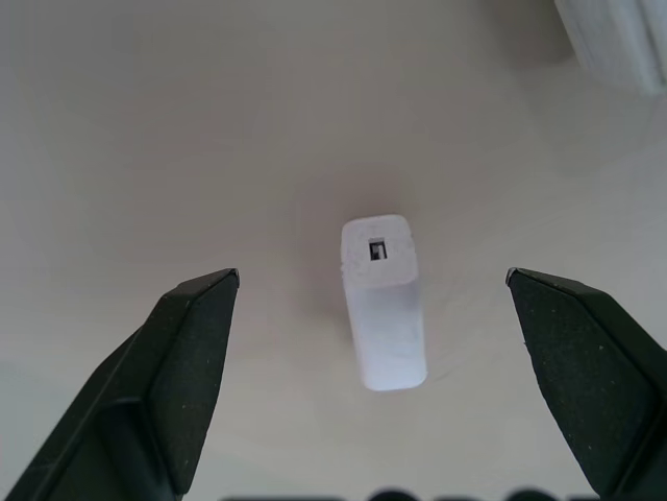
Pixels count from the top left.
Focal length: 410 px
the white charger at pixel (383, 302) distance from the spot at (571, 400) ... 5cm
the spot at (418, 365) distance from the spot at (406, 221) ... 4cm
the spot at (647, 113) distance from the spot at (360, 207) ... 9cm
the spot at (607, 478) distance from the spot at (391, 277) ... 6cm
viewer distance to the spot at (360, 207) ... 13cm
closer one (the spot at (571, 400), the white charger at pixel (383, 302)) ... The spot at (571, 400)
